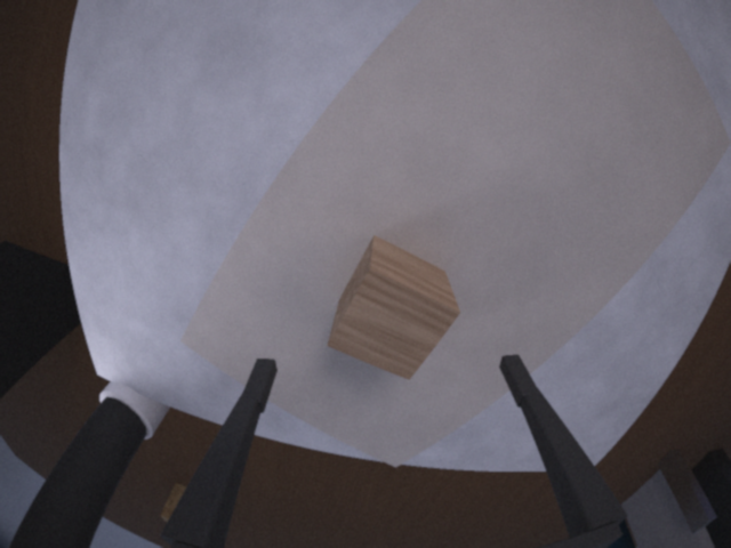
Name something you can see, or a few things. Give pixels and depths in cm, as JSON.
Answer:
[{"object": "block", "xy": [393, 309], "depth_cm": 19.4}]

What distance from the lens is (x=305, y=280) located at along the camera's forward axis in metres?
0.26

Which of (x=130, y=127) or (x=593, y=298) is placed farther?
(x=593, y=298)

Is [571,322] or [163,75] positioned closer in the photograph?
[163,75]

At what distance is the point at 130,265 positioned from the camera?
0.26 meters

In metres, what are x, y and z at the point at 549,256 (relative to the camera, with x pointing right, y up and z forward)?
(0.144, 0.014, 0.236)

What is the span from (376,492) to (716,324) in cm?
182.7

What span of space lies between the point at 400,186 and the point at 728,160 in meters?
0.34

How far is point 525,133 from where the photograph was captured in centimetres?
20.0

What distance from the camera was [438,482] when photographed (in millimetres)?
1348

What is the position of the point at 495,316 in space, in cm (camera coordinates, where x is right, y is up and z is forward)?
(10.6, -3.5, 26.1)

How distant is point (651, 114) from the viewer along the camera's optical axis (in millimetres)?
179

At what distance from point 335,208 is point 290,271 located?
2.41 inches

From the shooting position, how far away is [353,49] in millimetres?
187

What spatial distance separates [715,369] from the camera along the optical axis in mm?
1033

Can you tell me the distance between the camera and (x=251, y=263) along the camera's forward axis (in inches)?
9.99

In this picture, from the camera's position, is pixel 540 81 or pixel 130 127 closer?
pixel 540 81

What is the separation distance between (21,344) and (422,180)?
139.3 centimetres
